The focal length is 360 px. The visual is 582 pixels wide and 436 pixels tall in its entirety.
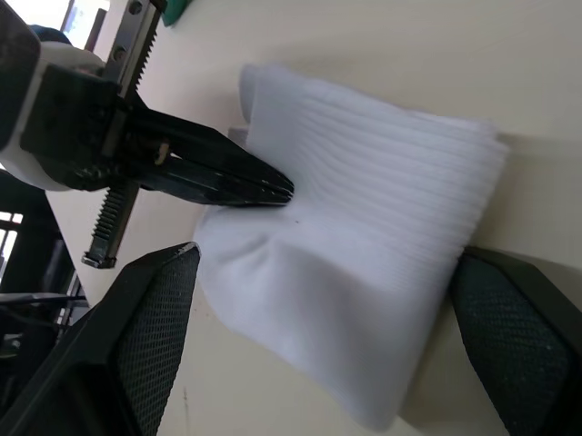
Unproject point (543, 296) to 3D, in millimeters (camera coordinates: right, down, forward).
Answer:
(47, 15, 66)

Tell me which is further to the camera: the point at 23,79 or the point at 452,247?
the point at 23,79

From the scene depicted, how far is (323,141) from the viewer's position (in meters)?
0.128

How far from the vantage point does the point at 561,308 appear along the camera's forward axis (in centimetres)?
6.3

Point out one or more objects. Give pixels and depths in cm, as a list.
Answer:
- white sock (365,262): 10.3 cm

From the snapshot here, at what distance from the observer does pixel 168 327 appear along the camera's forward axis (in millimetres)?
77

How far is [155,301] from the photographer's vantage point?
0.071 meters

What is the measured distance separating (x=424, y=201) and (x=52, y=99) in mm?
140

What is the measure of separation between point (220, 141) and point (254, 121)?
20 mm

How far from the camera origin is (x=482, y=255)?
81 millimetres

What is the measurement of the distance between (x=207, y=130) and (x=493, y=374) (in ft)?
0.418

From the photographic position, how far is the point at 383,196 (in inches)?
3.98

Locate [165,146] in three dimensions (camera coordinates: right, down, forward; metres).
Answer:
(-0.053, -0.029, 0.154)

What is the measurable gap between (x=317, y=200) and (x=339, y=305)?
0.043 m

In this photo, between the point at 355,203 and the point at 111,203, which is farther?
the point at 111,203

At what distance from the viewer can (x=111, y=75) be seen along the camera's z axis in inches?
5.98

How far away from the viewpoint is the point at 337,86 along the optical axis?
122 mm
